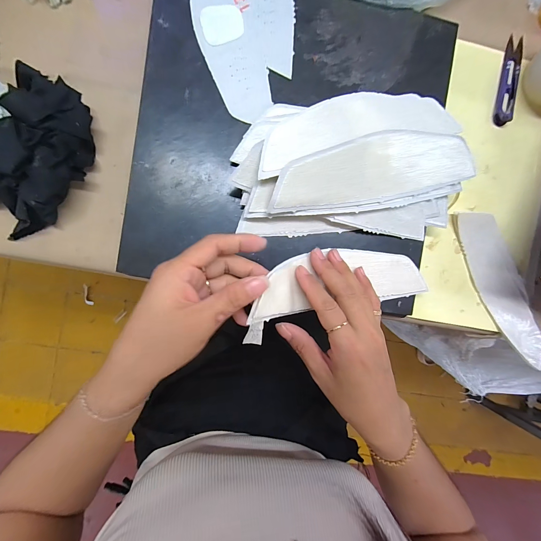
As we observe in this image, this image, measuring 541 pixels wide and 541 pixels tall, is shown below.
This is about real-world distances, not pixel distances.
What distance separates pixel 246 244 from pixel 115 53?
251mm

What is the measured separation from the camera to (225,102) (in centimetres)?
26.5

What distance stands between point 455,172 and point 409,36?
5.85 inches

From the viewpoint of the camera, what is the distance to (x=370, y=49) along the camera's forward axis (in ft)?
0.910

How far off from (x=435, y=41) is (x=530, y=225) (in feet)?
0.758

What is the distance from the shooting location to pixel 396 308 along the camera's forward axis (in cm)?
29.1

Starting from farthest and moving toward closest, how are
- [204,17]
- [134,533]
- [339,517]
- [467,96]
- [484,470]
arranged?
[484,470] → [467,96] → [204,17] → [339,517] → [134,533]

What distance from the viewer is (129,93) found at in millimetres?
285

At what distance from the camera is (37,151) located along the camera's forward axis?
0.768 ft

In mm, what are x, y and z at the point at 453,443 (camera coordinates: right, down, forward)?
(759, 719, 1155)

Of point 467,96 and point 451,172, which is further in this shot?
point 467,96

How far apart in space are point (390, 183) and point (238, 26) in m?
0.204

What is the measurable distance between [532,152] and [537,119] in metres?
0.037

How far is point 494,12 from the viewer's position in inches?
12.71

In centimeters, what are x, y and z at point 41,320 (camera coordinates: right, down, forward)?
(-86.8, 18.9, 105.4)

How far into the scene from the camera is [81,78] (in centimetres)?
27.3

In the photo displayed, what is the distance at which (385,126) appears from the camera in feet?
0.781

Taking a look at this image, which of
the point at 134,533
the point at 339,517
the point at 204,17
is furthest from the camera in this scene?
the point at 204,17

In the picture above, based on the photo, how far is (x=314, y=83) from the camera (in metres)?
0.272

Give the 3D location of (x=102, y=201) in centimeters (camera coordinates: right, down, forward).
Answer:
(-16.9, -7.0, 28.0)

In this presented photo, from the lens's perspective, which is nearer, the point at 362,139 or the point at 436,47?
the point at 362,139

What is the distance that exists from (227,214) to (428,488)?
1.080 feet

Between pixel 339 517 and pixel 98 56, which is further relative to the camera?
pixel 98 56
